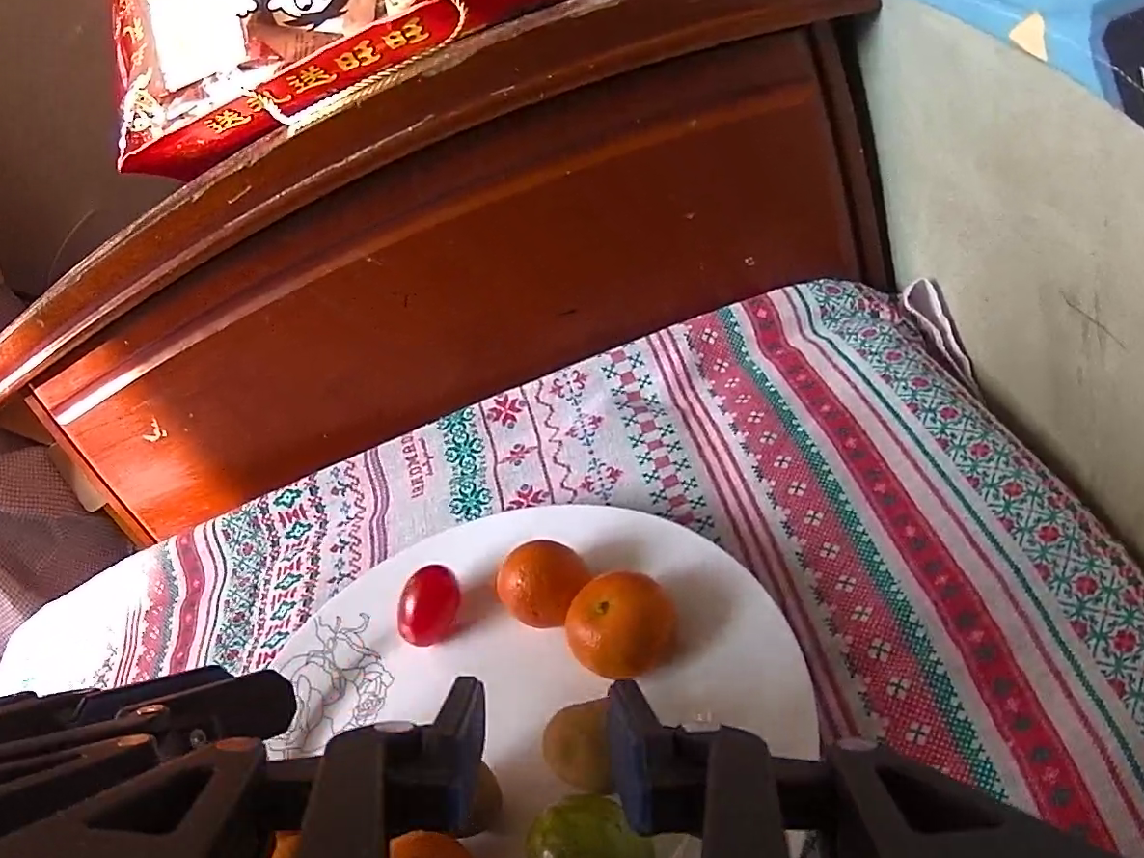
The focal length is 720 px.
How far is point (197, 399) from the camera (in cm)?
33.6
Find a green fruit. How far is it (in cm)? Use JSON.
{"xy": [583, 846], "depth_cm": 15.5}
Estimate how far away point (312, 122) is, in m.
0.245
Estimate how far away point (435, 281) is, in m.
0.304
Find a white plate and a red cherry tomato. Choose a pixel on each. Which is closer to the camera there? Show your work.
White plate: at (738, 668), depth: about 19.5 cm
Red cherry tomato: at (432, 598), depth: about 24.9 cm
Compare the depths: 19.5 < 24.9
Closer to the camera: white plate
